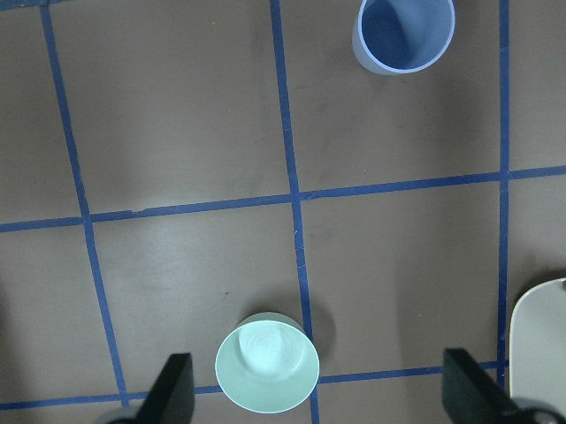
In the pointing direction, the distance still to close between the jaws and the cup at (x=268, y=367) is 33.2 cm.
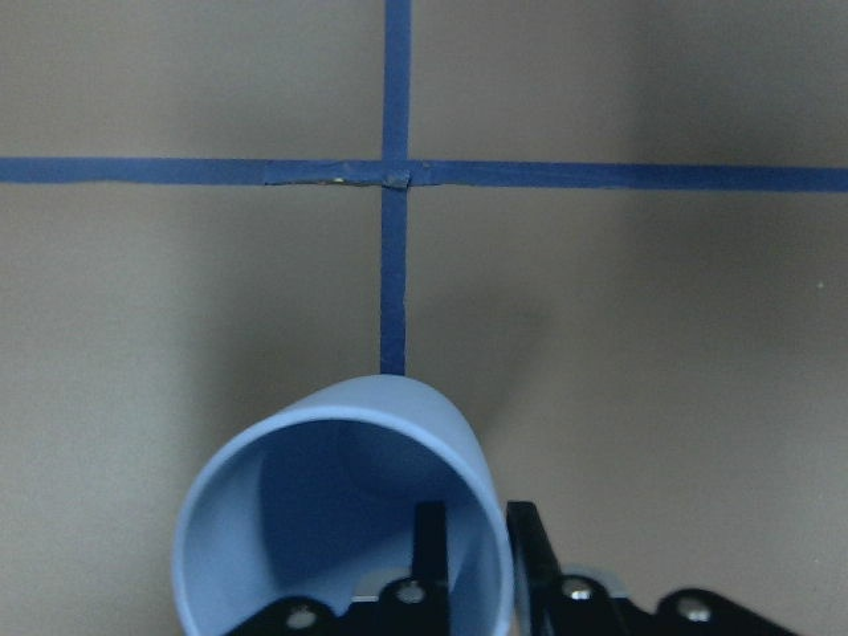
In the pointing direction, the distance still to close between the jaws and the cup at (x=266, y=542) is 3.0 cm.
